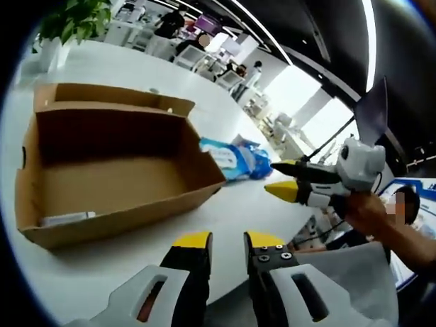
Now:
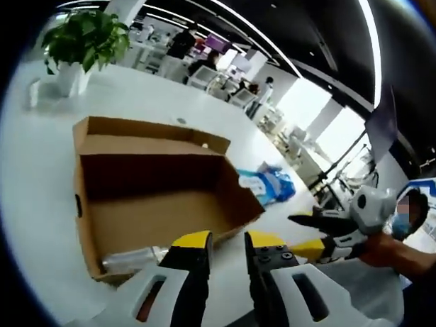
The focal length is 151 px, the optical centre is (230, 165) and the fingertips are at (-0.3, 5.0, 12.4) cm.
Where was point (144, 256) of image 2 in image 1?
[79, 218]
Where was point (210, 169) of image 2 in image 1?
[171, 133]
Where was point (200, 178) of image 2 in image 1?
[160, 143]
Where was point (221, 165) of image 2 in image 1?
[181, 127]
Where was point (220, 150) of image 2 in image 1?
[183, 112]
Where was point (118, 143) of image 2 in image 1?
[79, 104]
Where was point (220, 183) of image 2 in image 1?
[181, 148]
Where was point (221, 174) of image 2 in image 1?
[181, 138]
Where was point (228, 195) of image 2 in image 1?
[187, 160]
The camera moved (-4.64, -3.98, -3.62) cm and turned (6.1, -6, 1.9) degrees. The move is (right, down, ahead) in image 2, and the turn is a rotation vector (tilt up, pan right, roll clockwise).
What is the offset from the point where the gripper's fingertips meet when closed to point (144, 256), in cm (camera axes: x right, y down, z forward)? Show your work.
Same point in image 1: (79, 218)
Lens distortion: too large to triangulate
Estimated depth ≈ 15.1 cm
Right of the camera ≈ -11.6 cm
Down from the camera ≈ 12.3 cm
Offset = (right, down, depth) − fingertips = (-11.6, 12.3, 15.1) − (-0.3, 5.0, 12.4) = (-11.3, 7.3, 2.7) cm
Between the fingers? no
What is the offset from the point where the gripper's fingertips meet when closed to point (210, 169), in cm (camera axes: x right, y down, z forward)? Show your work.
Same point in image 1: (171, 133)
Lens distortion: too large to triangulate
Estimated depth ≈ 33.6 cm
Right of the camera ≈ -4.3 cm
Down from the camera ≈ 0.8 cm
Offset = (right, down, depth) − fingertips = (-4.3, 0.8, 33.6) − (-0.3, 5.0, 12.4) = (-4.0, -4.2, 21.2) cm
Between the fingers? no
